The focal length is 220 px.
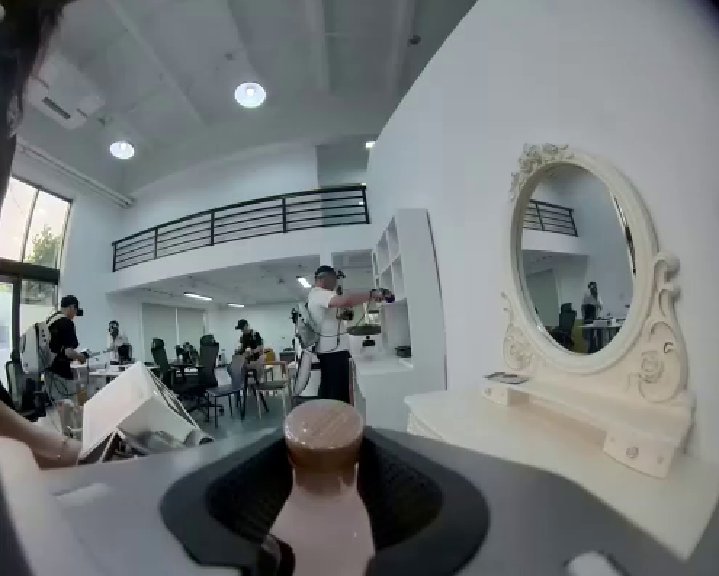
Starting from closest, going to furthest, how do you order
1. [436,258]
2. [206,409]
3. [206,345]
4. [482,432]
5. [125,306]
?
[482,432]
[436,258]
[206,409]
[206,345]
[125,306]

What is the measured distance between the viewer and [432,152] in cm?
136.6

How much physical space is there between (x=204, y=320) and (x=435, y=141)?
6.14 metres

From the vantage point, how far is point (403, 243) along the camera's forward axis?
1562mm

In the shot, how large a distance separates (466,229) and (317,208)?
11.635 ft

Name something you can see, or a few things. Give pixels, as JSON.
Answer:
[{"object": "bottle", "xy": [323, 544]}]

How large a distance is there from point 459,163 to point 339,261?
11.313 ft

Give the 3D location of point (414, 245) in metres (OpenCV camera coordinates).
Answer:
(0.392, -0.306, 1.568)

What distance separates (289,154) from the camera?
4.35 metres

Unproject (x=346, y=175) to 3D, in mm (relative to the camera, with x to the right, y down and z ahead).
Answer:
(-231, -2421, 4532)

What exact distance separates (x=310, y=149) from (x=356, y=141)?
39.66 inches

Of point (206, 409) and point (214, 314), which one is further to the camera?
point (214, 314)

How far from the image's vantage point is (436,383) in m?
1.41

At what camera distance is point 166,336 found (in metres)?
4.45

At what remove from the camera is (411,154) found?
1.74m

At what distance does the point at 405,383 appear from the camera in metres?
1.39

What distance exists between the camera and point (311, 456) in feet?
0.24

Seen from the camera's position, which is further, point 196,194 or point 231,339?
point 231,339
